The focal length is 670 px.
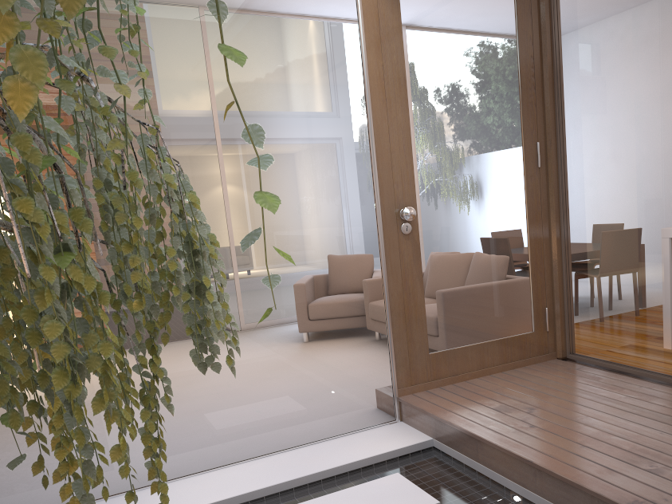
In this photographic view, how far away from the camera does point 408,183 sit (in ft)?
11.9

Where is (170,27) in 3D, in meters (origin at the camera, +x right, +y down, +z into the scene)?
(-0.67, -0.93, 3.27)

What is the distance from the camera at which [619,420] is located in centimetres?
270

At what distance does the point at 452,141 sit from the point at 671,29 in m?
1.26

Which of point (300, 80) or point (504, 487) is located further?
point (300, 80)

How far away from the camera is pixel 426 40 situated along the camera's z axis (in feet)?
12.0

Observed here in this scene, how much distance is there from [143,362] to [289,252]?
214cm

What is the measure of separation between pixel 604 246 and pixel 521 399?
3.32ft

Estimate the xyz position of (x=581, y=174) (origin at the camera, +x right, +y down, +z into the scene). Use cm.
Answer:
(136, -47, 370)

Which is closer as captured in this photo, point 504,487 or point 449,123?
point 504,487

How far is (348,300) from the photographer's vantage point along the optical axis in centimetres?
354

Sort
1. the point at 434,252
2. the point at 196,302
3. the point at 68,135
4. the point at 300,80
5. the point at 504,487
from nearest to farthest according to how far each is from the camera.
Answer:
the point at 68,135
the point at 196,302
the point at 504,487
the point at 300,80
the point at 434,252

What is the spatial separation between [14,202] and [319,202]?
2.71m

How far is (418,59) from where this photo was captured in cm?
364

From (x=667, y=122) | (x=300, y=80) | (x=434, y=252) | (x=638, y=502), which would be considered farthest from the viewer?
(x=434, y=252)

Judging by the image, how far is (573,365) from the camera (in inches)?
147

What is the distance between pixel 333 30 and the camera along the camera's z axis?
3488mm

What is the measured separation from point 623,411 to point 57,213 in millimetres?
2624

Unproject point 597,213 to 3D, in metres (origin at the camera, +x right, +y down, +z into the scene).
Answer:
(1.43, -0.24, 3.59)

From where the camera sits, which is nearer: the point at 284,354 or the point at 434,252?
the point at 284,354

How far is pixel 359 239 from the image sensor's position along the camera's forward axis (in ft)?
11.7

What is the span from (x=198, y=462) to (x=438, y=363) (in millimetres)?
1270

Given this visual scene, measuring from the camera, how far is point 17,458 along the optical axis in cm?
124
